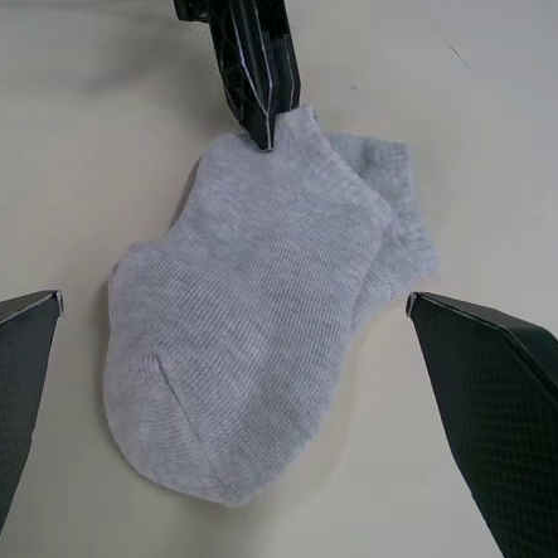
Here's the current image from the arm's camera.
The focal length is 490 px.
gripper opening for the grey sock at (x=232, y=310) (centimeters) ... 8.3
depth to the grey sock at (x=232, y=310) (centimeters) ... 16.4
